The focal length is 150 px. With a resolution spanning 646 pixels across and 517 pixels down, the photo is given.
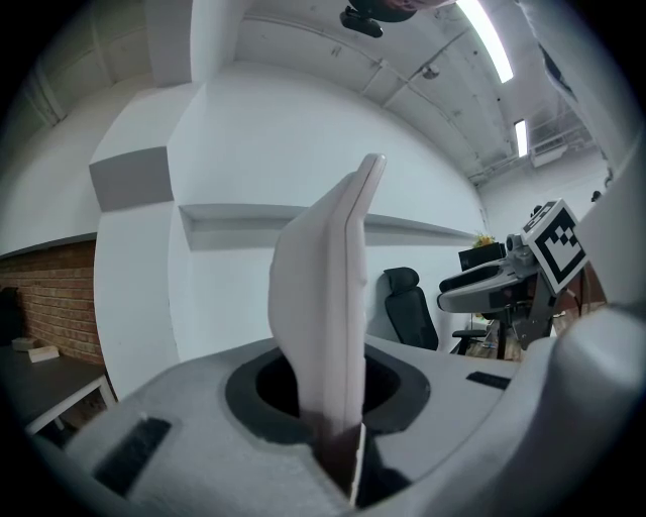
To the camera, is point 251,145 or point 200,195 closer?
point 200,195

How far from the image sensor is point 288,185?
653 mm

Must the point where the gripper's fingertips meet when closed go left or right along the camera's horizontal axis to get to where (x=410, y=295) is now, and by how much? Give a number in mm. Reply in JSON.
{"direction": "right", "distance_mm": 577}

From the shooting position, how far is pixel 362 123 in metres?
1.08

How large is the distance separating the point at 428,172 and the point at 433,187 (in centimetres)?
22.3

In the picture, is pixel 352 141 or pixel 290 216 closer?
pixel 290 216

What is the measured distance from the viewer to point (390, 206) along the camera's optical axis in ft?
3.05

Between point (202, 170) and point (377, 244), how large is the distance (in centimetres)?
108.0

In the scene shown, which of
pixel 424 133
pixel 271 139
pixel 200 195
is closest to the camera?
pixel 200 195

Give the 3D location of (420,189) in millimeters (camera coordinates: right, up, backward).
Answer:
(883, 613, -1191)

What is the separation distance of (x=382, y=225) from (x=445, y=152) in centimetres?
290.6

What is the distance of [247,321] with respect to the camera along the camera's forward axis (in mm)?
618

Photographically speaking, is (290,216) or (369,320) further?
(369,320)

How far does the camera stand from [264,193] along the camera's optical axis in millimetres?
601

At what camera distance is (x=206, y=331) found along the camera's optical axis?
1.738ft

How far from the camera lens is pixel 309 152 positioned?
0.74 meters

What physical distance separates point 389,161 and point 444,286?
1244mm

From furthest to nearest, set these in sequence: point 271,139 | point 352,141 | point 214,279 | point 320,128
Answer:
point 352,141
point 320,128
point 271,139
point 214,279

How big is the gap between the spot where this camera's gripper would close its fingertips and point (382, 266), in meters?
0.99

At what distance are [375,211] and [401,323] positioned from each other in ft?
2.17

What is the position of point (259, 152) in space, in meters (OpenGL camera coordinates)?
(-0.307, 0.500, -0.623)

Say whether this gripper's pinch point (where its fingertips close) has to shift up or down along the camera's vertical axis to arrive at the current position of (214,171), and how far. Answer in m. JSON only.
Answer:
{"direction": "up", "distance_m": 0.419}

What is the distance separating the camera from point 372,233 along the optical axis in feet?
3.41

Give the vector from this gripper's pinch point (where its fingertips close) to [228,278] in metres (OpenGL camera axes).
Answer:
(-0.438, -0.046, -0.513)

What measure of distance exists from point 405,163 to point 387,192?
59.9 cm

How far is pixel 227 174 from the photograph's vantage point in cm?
54.4

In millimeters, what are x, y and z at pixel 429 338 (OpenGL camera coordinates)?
(728, -568, -850)
